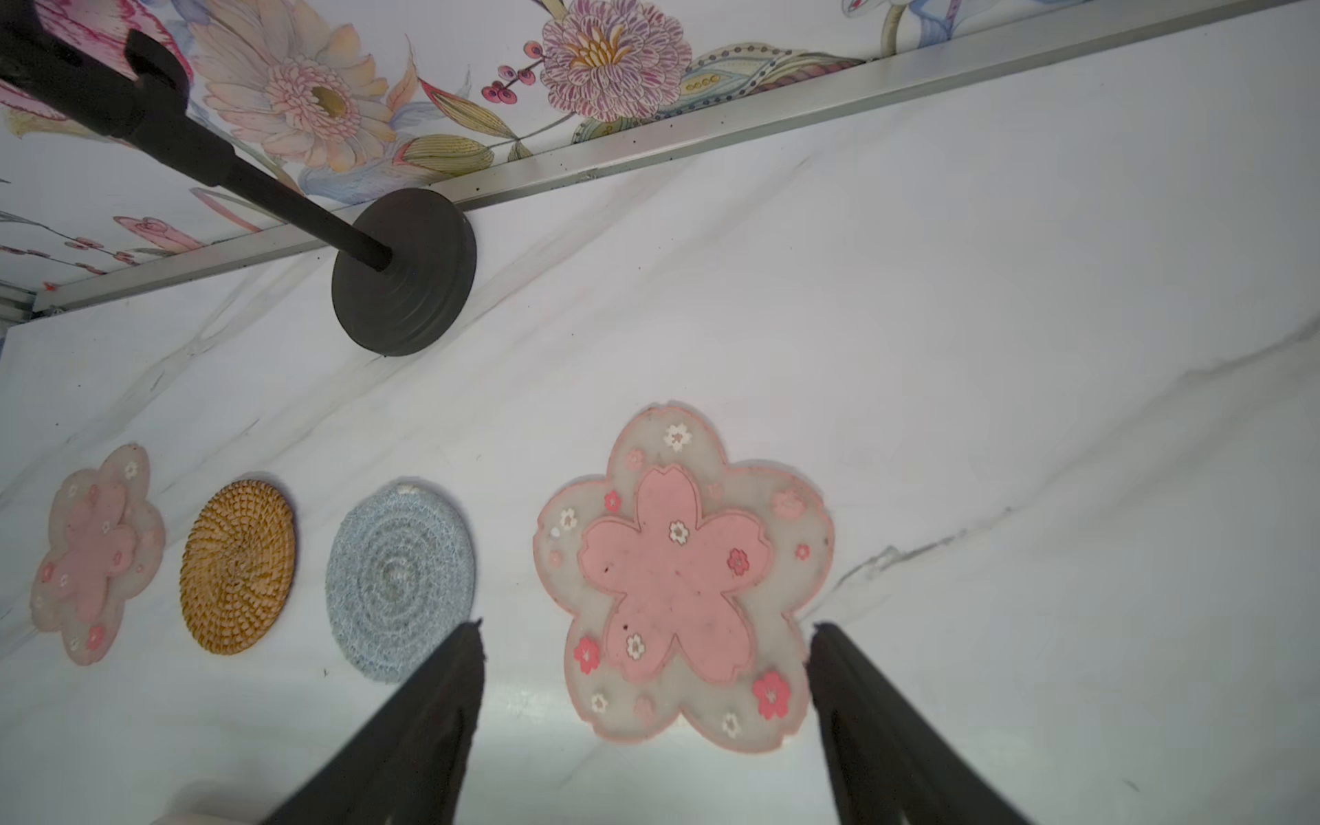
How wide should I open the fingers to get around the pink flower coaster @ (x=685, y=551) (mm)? 144 mm
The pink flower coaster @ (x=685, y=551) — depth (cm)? 23.3 cm
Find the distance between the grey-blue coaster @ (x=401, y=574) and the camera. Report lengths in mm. 276 mm
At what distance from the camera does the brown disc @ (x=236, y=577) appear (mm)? 317 mm
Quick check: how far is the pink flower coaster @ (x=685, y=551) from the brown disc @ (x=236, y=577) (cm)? 31.5 cm
